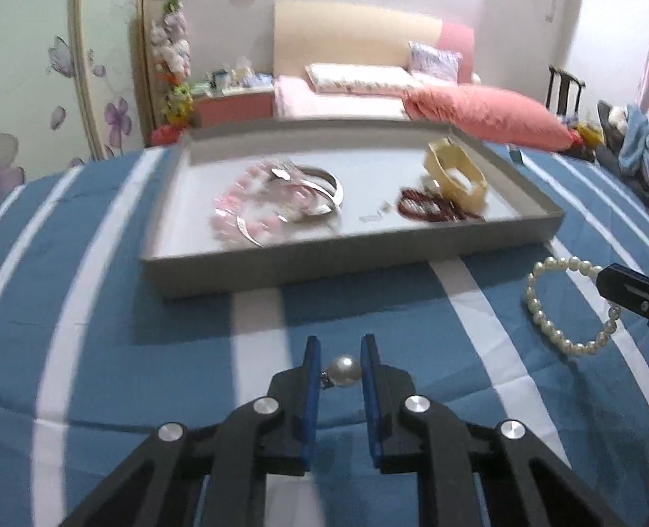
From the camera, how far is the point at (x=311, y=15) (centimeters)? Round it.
154 cm
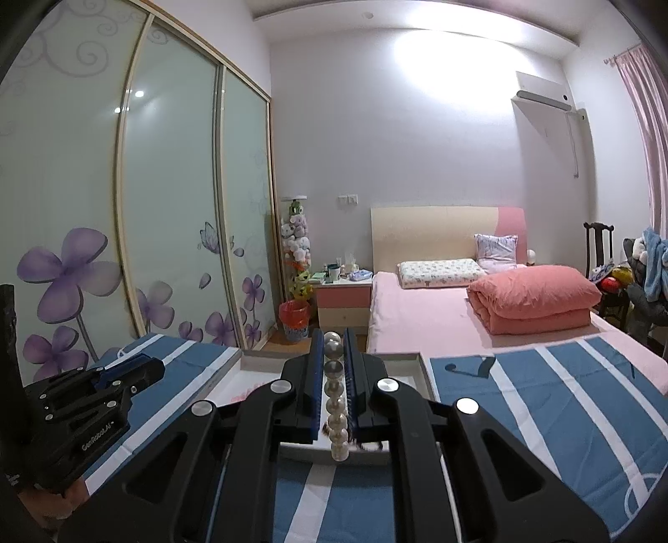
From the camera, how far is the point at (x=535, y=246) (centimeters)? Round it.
194 cm
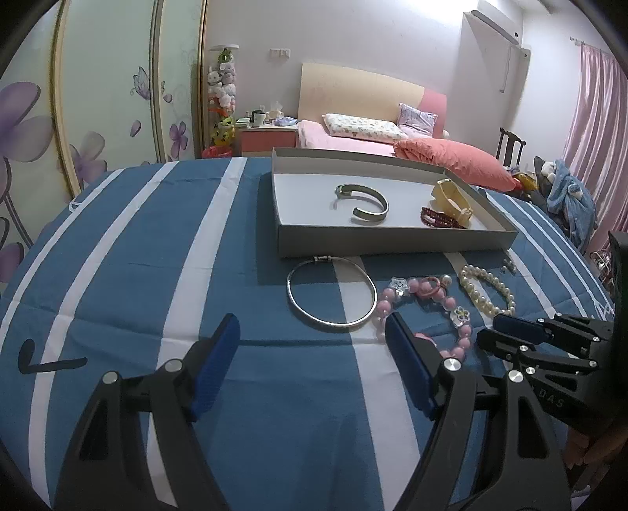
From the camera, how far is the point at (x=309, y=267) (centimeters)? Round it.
20 cm
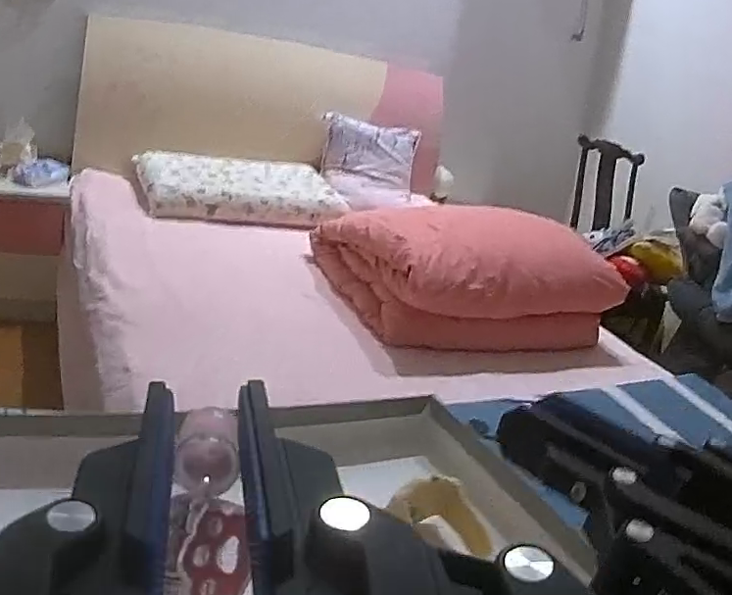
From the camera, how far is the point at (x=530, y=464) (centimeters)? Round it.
17 cm
